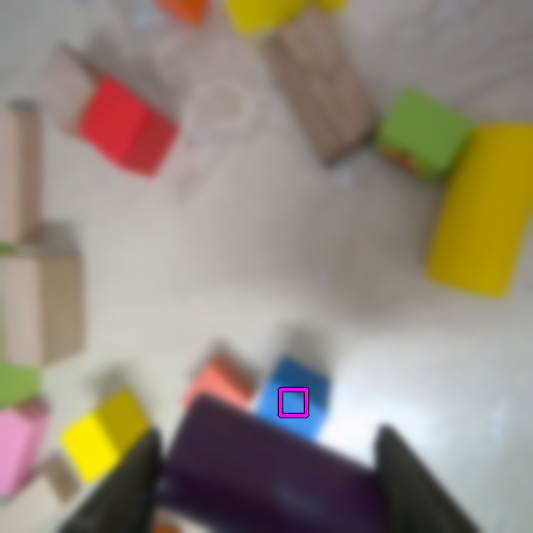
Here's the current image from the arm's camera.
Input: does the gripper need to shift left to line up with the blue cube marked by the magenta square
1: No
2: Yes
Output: 1
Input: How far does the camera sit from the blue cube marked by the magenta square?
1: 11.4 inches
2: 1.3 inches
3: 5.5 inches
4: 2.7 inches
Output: 3
